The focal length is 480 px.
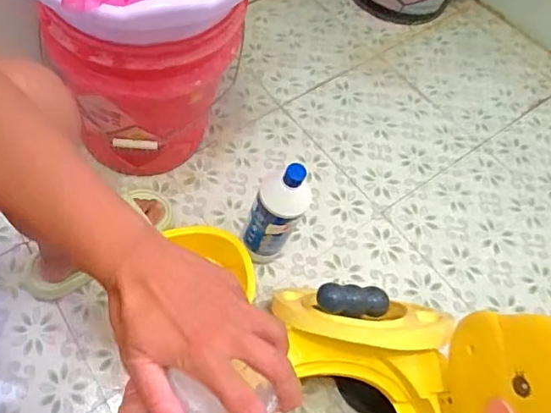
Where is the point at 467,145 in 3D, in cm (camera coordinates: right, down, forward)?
(39.2, -14.0, 113.3)

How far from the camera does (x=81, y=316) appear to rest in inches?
30.90

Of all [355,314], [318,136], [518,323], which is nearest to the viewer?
[518,323]

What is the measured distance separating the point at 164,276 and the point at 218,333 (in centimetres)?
5.0

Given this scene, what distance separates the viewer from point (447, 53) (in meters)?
1.246

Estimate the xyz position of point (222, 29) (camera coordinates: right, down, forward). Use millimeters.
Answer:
(-75, -243, 632)

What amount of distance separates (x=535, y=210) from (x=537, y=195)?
0.037 m

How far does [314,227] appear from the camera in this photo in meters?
0.955

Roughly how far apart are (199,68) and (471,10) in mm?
955

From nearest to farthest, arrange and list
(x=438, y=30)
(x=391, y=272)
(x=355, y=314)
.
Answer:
(x=355, y=314)
(x=391, y=272)
(x=438, y=30)

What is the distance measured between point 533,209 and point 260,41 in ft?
2.191

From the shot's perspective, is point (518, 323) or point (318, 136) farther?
point (318, 136)

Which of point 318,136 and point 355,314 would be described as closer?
point 355,314

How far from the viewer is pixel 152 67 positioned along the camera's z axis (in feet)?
1.987

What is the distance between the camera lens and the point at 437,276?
3.215 feet

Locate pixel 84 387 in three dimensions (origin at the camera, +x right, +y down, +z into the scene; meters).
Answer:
(-0.303, 0.282, 0.737)

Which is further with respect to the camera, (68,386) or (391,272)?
(391,272)

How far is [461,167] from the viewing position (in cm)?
110.0

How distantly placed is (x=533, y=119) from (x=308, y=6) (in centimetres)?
57.0

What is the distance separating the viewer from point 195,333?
294 mm

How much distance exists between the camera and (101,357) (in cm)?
76.1

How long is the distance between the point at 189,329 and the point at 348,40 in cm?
106.1

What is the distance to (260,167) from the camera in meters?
0.987
